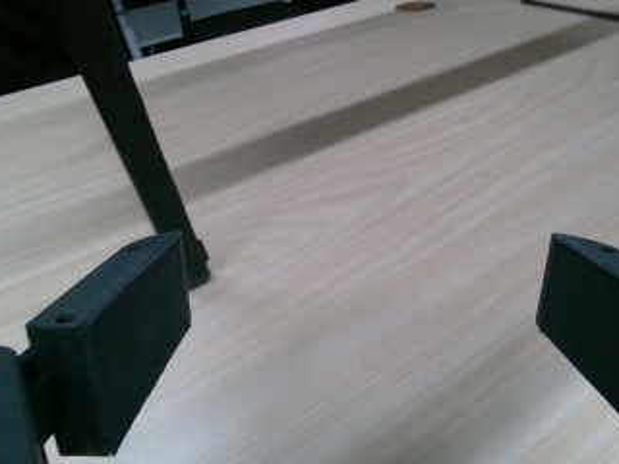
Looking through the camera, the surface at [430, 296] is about 18.0 centimetres away.
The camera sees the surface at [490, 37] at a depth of 40.8 centimetres.
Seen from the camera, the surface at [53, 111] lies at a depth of 39.0 centimetres.
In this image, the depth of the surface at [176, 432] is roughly 14.9 centimetres.
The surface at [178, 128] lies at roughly 32.0 centimetres from the camera.
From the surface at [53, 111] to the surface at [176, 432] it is 35.5 centimetres.
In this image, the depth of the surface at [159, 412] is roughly 15.5 centimetres.
